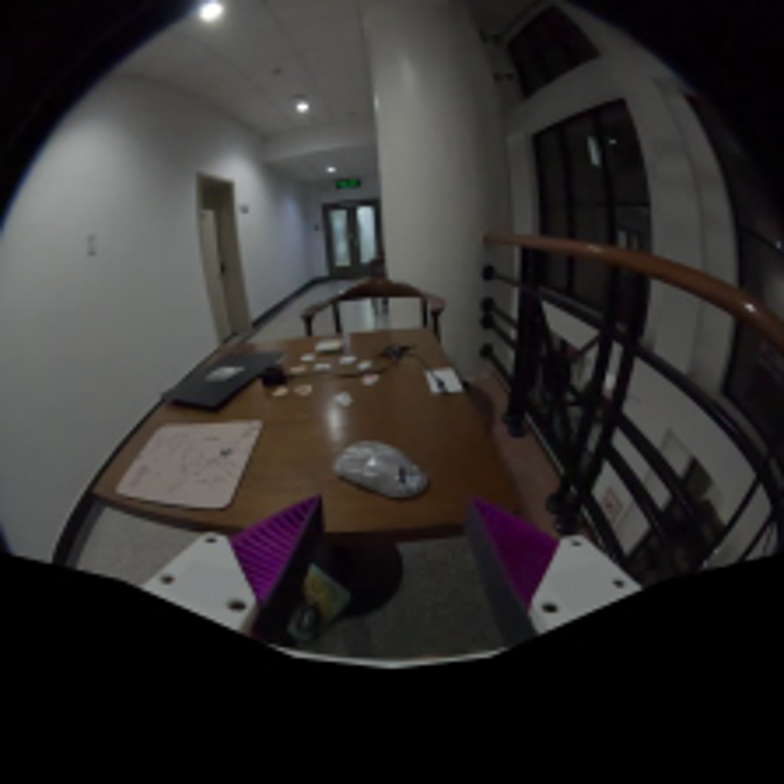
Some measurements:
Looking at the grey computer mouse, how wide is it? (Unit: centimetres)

around 6.4 centimeters

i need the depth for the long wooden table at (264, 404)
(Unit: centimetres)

around 58.6 centimeters

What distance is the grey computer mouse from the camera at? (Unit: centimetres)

around 37.1 centimeters

